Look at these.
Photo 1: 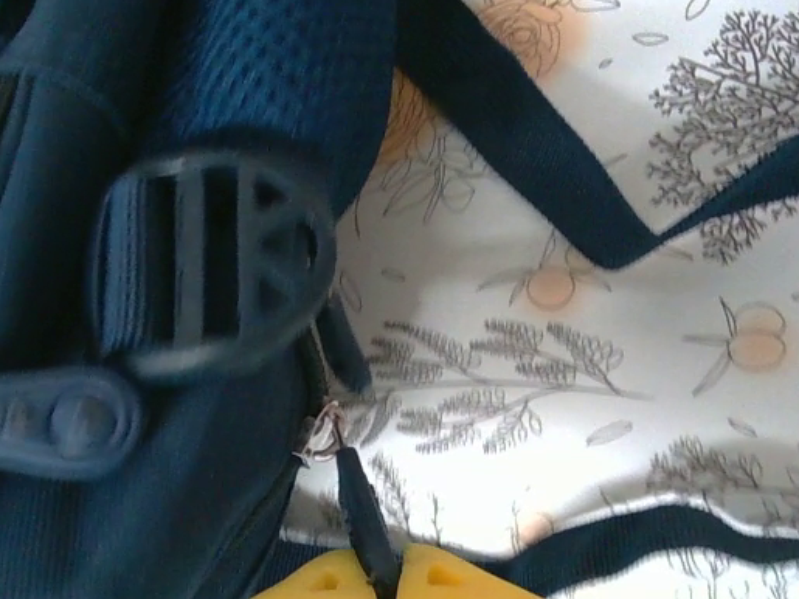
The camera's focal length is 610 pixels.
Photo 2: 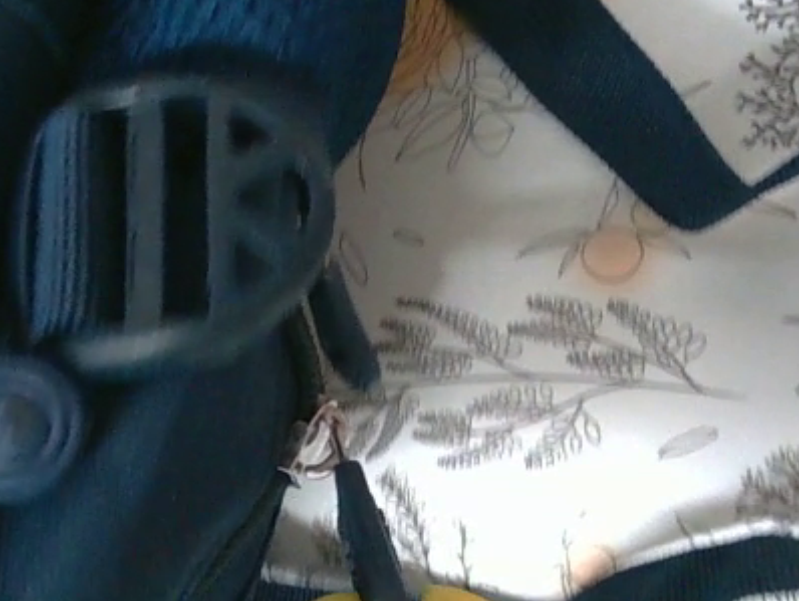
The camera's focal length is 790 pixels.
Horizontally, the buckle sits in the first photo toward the left.
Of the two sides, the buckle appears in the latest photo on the left.
